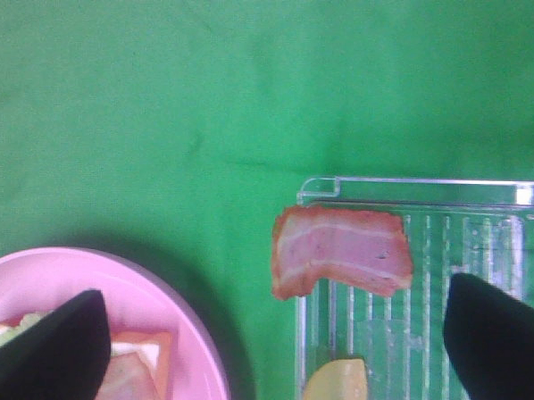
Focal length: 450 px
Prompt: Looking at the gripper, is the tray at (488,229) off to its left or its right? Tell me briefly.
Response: Confirmed: right.

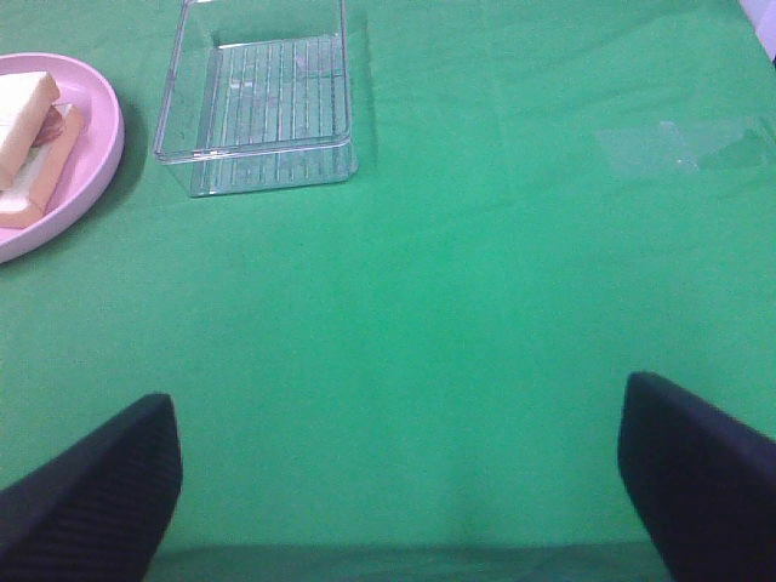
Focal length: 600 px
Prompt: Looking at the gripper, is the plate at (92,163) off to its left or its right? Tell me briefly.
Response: Confirmed: left.

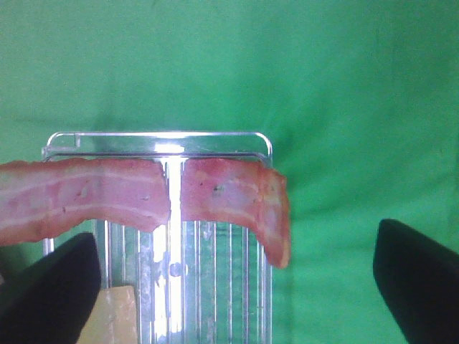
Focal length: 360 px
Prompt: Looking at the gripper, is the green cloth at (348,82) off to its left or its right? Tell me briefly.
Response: Confirmed: right.

